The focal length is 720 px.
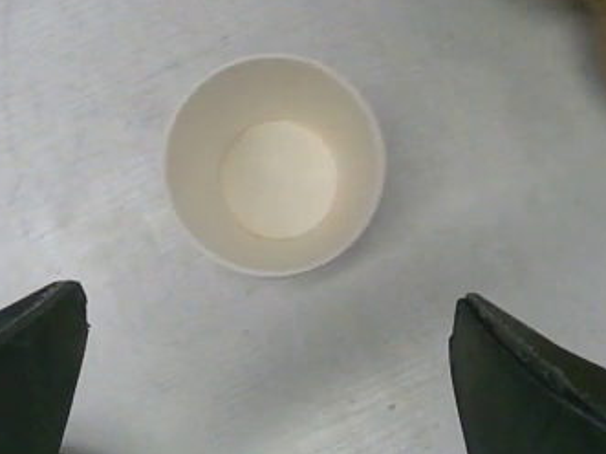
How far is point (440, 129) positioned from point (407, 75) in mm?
32

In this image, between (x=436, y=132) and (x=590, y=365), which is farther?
(x=436, y=132)

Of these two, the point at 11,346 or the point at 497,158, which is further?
the point at 497,158

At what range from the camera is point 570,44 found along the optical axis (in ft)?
1.219

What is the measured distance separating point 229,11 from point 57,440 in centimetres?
28.3

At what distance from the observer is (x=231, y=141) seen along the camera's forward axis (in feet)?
1.190

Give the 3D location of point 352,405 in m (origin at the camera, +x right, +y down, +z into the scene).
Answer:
(0.025, 0.091, 0.370)

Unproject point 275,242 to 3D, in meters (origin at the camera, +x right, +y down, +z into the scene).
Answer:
(-0.014, 0.008, 0.356)

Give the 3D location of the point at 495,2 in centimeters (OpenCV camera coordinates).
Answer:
(9.9, -11.6, 37.2)

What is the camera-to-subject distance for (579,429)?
0.081m

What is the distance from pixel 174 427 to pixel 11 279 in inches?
4.48

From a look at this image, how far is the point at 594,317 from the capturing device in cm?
37.0

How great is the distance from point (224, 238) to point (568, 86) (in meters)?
0.197

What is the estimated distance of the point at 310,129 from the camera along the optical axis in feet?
1.213

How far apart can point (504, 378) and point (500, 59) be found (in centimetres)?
29.3

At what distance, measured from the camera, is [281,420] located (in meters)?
0.369

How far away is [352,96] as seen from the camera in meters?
0.280

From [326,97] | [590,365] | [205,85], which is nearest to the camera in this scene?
[590,365]

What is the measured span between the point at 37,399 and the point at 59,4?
300 mm

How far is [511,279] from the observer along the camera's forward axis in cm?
37.0

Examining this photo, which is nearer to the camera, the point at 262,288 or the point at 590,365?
the point at 590,365

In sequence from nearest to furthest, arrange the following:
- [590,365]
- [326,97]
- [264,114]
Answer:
[590,365] → [326,97] → [264,114]

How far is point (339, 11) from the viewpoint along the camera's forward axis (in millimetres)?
371
